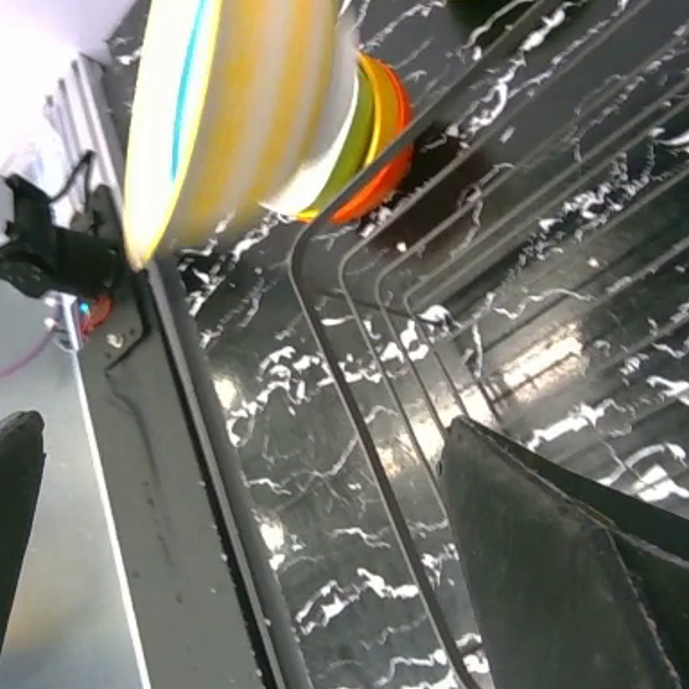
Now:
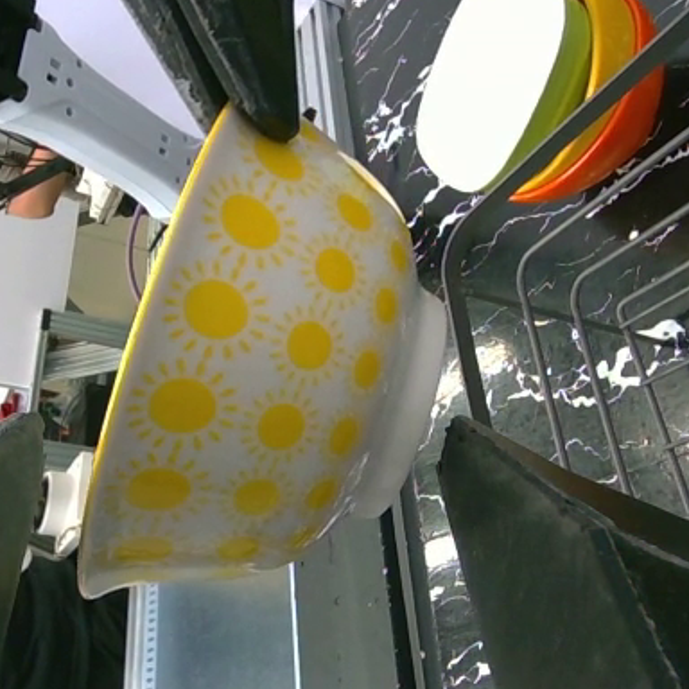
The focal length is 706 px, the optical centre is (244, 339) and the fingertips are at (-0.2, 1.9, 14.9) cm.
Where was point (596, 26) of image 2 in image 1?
[376, 93]
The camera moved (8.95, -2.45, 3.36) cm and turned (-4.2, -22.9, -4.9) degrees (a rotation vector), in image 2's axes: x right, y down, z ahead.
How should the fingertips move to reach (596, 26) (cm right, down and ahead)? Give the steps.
In image 1: (376, 93)
Lens distortion: small
Without the rotation = (376, 93) rotated by (4.2, 22.9, 4.9) degrees = (752, 8)
Parallax in x = 752 - 596 = 156 px
Pixels from centre = 752 - 244 = 508 px
Depth = (focal length × move right - pixels from centre × move ahead) / parallax = (706 × 8.95 - 508 × 3.36) / 156 = (6318.7 - 1706.88) / 156 = 4611.82 / 156 = 29.6 cm
Right of the camera ≈ 15.0 cm
Down from the camera ≈ -13.3 cm
From the fingertips = (right, down, depth) - fingertips = (15.0, -13.3, 29.6) - (-0.2, 1.9, 14.9) = (15.2, -15.2, 14.7) cm
If I closed now, would that point be between the fingertips? no
